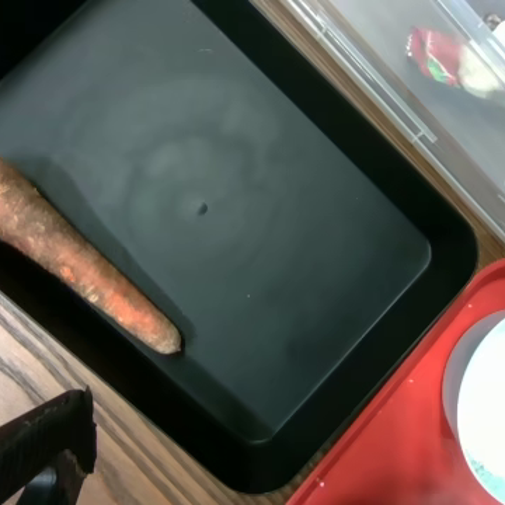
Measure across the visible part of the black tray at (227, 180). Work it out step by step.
Physical size ≈ 18.6 cm
Edge pixels: (48, 329), (291, 46)
Size in pixels = √((291 − 48)² + (329 − 46)²) = 373 px
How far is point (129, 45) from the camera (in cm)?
25.6
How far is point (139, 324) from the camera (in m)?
0.241
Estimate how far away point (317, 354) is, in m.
0.273
